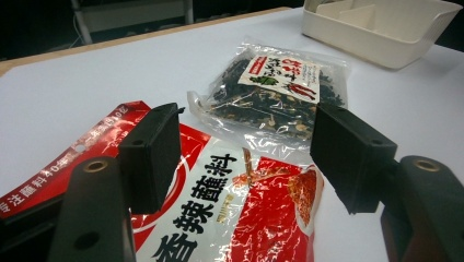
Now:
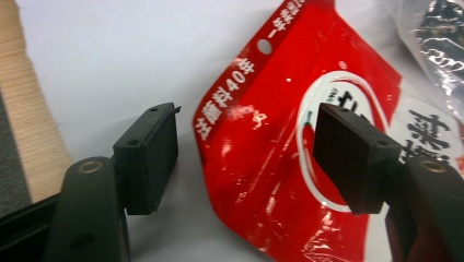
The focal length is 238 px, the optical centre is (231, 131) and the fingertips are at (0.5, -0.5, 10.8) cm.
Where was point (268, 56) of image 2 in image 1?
[81, 152]
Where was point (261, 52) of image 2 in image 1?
[75, 152]
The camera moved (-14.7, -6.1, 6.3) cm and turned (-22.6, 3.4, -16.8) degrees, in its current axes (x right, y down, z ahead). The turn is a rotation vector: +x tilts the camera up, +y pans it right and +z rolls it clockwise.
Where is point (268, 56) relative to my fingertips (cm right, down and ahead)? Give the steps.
Match in image 1: (81, 152)
Lens distortion: small
Corrected for the turn = (81, 152) rotated by (22.6, -3.4, 16.8) degrees = (62, 2)
Disparity in x = 62 − 268 = -206 px
Pixels from centre = 62 − 231 = -169 px
Depth = (focal length × move right − pixels from centre × move ahead) ÷ disparity = (238 × (-14.7) − (-169) × 6.3) ÷ (-206) = (-3498.6 − (-1064.7)) ÷ (-206) = -2433.9 ÷ (-206) = 11.8 cm
Right of the camera = (x − centre x) × depth ÷ focal length = (268 − 231) × 11.8 ÷ 238 = 1.8 cm
Down from the camera = (y − centre y) × depth ÷ focal length = (56 − 131) × 11.8 ÷ 238 = -3.7 cm
From the fingertips = (right, down, depth) − fingertips = (1.8, -3.7, 11.8) − (0.5, -0.5, 10.8) = (1.3, -3.2, 1.0) cm
If I closed now, would that point be between the fingertips? no
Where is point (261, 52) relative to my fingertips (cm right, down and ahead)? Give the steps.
Match in image 1: (75, 152)
Lens distortion: small
Corrected for the turn = (75, 152) rotated by (22.6, -3.4, 16.8) degrees = (54, 0)
Disparity in x = 54 − 261 = -207 px
Pixels from centre = 54 − 231 = -177 px
Depth = (focal length × move right − pixels from centre × move ahead) ÷ disparity = (238 × (-14.7) − (-177) × 6.3) ÷ (-207) = (-3498.6 − (-1115.1)) ÷ (-207) = -2383.5 ÷ (-207) = 11.5 cm
Right of the camera = (x − centre x) × depth ÷ focal length = (261 − 231) × 11.5 ÷ 238 = 1.4 cm
Down from the camera = (y − centre y) × depth ÷ focal length = (52 − 131) × 11.5 ÷ 238 = -3.8 cm
From the fingertips = (right, down, depth) − fingertips = (1.4, -3.8, 11.5) − (0.5, -0.5, 10.8) = (0.9, -3.3, 0.7) cm
If I closed now, would that point be between the fingertips? no
